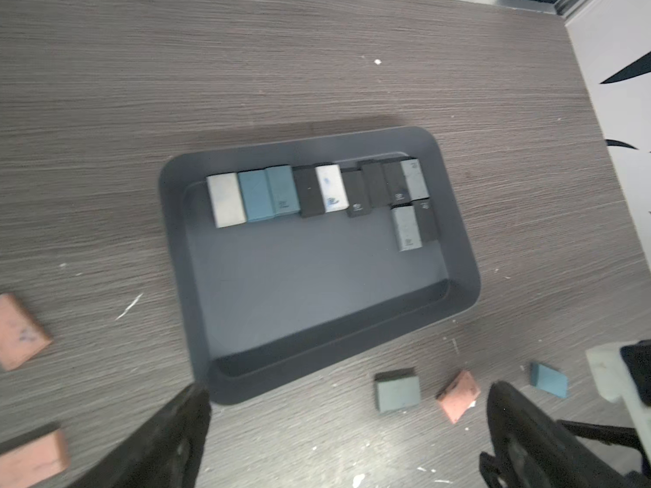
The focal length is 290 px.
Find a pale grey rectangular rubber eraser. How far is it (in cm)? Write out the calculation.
Location: (224, 186)
Opposite edges: (221, 174), (231, 225)
Size in the image = sqrt((231 - 221)^2 + (225 - 174)^2) = 52 px
Actual size ≈ 4.6 cm
Distance = focal length * actual size / size in the image = 290 * 4.6 / 52 = 25.7 cm
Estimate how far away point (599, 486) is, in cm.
5.7
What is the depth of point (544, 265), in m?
0.388
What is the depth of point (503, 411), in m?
0.087
